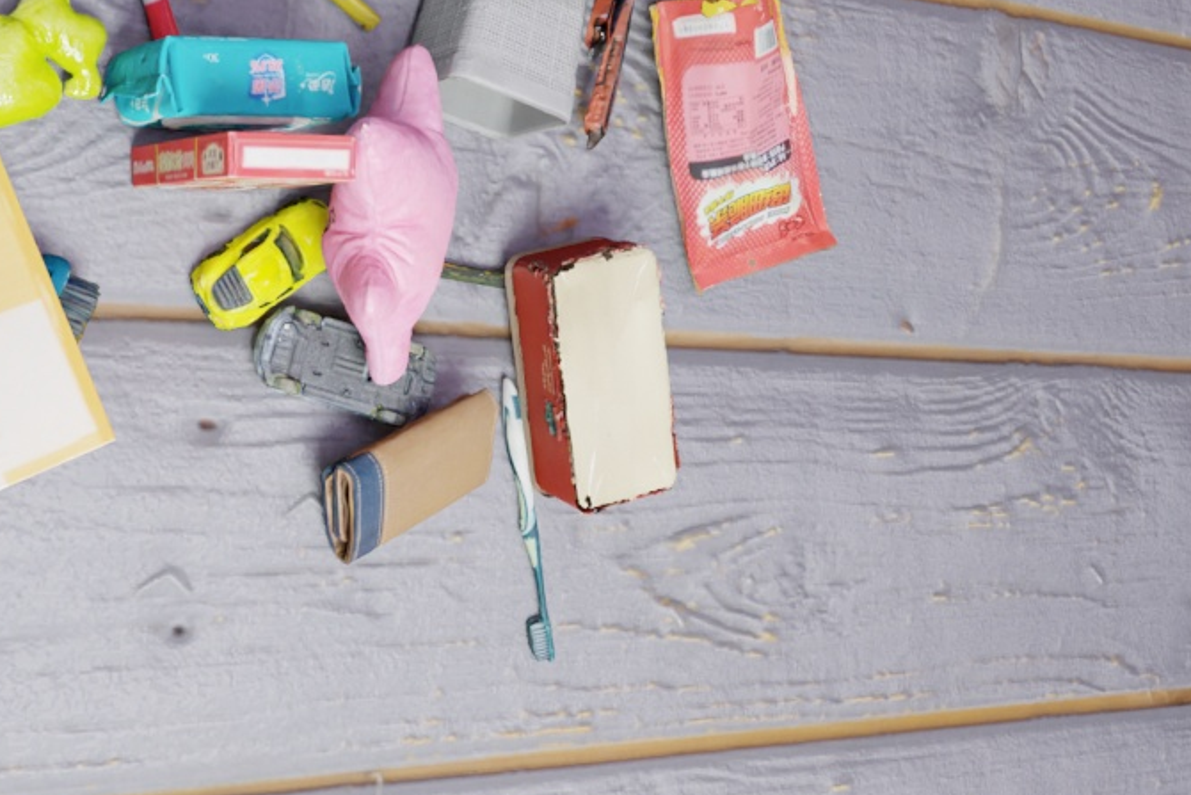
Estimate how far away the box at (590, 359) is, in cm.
106.1
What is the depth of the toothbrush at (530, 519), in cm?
107.7
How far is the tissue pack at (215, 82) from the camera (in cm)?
94.9
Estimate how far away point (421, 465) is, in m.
0.994
